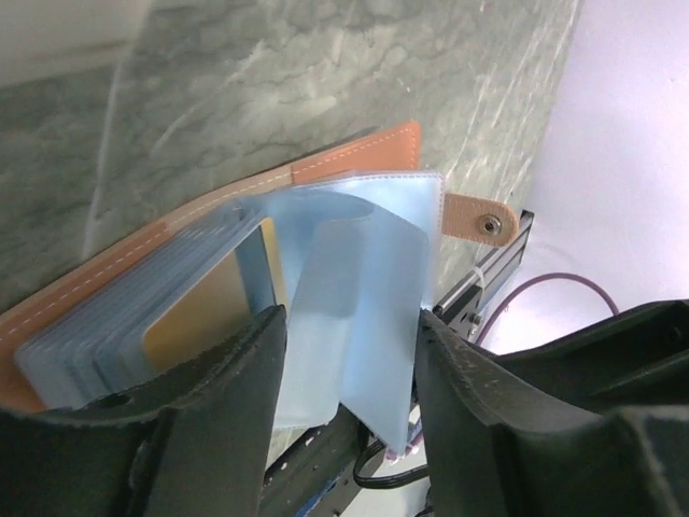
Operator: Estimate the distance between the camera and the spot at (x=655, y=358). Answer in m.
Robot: 0.146 m
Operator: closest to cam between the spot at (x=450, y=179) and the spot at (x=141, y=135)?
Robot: The spot at (x=141, y=135)
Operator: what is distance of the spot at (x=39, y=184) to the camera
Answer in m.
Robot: 0.100 m
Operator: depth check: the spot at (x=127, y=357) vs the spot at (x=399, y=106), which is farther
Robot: The spot at (x=399, y=106)
